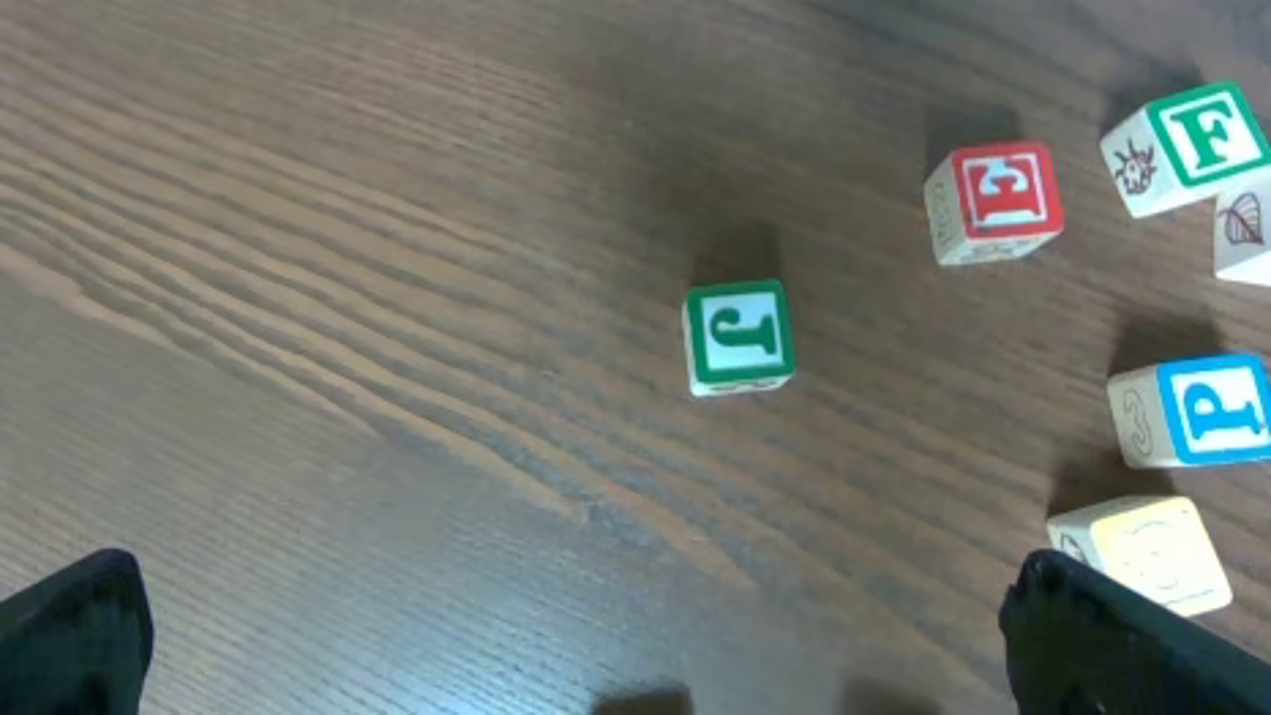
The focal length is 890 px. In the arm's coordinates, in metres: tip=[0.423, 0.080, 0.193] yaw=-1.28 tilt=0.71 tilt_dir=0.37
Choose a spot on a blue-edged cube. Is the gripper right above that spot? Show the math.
Blue-edged cube: at (1195, 407)
Going straight down, the gripper lands at: (604, 548)
Gap right in the picture ≈ 0.171 m
Gap up in the picture ≈ 0.043 m
Picture right, in the arm's axes = (cos(yaw), sin(yaw)) = (cos(-1.28), sin(-1.28)) = (0.287, -0.958)
Picture up, in the arm's axes = (-sin(yaw), cos(yaw)) = (0.958, 0.287)
Move = gap right × picture right + gap up × picture up = 0.171 × (0.287, -0.958) + 0.043 × (0.958, 0.287) = (0.090, -0.151) m
New position = tip + move = (0.423, 0.080) + (0.090, -0.151) = (0.513, -0.071) m
Length of the move = √(0.090² + (-0.151)²) = 0.176 m
Lined up (within 0.02 m)? 0.176 ≥ 0.02, so no
